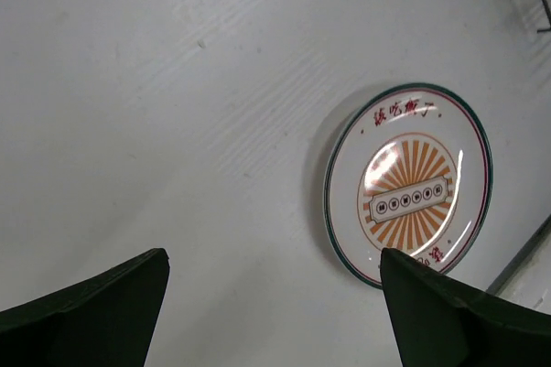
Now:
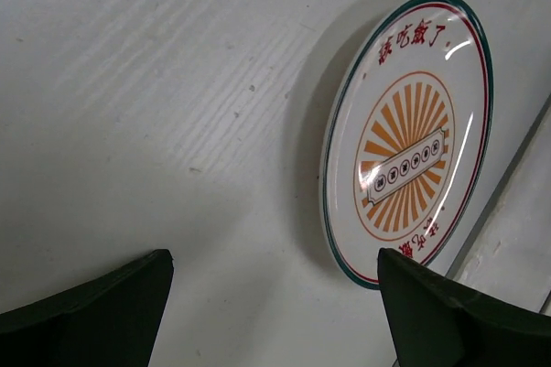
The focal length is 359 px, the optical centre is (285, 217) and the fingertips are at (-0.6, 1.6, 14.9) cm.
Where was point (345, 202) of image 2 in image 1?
[347, 214]
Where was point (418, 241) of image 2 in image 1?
[423, 263]
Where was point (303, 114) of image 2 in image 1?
[318, 153]
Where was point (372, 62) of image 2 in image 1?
[369, 124]
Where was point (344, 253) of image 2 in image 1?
[346, 253]
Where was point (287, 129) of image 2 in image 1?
[307, 160]
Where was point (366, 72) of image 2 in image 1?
[363, 129]
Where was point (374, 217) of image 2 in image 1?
[377, 233]
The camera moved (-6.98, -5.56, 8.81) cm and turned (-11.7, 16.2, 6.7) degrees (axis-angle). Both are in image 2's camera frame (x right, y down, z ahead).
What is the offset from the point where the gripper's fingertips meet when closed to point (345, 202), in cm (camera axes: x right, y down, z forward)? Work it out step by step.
Match in image 1: (347, 214)
Lens distortion: small
With the camera's turn undone = (347, 214) rotated by (11.7, -16.2, -6.7) degrees = (240, 138)
Parallax in x = 240 - 345 = -105 px
Pixels from centre = 240 - 285 = -45 px
Depth = (focal length * move right - pixels from centre * move ahead) / parallax = (359 * (-6.98) - (-45) * 8.81) / (-105) = (-2505.82 - (-396.45)) / (-105) = -2109.37 / (-105) = 20.1 cm
Right of the camera = (x - centre x) * depth / focal length = (345 - 285) * 20.1 / 359 = 3.4 cm
Down from the camera = (y - centre y) * depth / focal length = (202 - 217) * 20.1 / 359 = -0.8 cm
Offset = (right, down, depth) - fingertips = (3.4, -0.8, 20.1) - (-0.6, 1.6, 14.9) = (4.0, -2.4, 5.2) cm
Between the fingers? no
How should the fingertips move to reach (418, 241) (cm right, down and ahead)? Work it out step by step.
Match in image 1: (423, 263)
Lens distortion: small
With the camera's turn undone = (423, 263) rotated by (11.7, -16.2, -6.7) degrees = (315, 179)
Parallax in x = 315 - 418 = -103 px
Pixels from centre = 315 - 285 = 30 px
Depth = (focal length * move right - pixels from centre * move ahead) / parallax = (359 * (-6.98) - 30 * 8.81) / (-103) = (-2505.82 - 264.3) / (-103) = -2770.12 / (-103) = 26.9 cm
Right of the camera = (x - centre x) * depth / focal length = (418 - 285) * 26.9 / 359 = 10.0 cm
Down from the camera = (y - centre y) * depth / focal length = (241 - 217) * 26.9 / 359 = 1.8 cm
Offset = (right, down, depth) - fingertips = (10.0, 1.8, 26.9) - (-0.6, 1.6, 14.9) = (10.6, 0.2, 12.0) cm
Between the fingers? no
